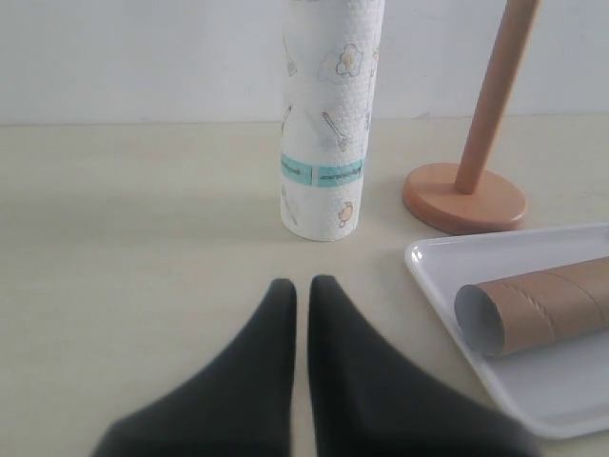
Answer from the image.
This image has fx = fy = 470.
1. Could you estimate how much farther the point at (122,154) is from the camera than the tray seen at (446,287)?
174 millimetres.
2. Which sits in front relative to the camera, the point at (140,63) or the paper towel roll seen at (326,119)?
The paper towel roll seen at (326,119).
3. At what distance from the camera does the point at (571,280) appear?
328 millimetres.
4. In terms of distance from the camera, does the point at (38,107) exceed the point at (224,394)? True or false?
True.
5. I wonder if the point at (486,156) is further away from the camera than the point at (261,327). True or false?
True.
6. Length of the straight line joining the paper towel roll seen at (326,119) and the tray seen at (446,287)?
173 millimetres.
